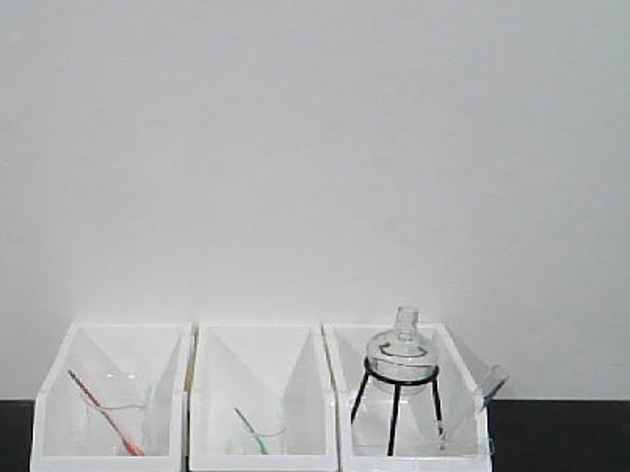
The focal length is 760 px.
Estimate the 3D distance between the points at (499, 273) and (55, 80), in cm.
58.2
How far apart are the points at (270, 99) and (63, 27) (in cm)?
24.2
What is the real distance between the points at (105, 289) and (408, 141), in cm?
41.1
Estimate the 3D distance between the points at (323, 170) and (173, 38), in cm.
22.6
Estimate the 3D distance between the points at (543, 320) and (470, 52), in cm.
35.5
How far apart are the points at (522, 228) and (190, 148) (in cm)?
41.9
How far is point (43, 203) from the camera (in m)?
0.917
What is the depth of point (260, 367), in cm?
100.1
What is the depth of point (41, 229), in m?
0.930
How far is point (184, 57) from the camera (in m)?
0.853
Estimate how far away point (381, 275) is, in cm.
95.3
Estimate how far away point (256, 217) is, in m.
0.932
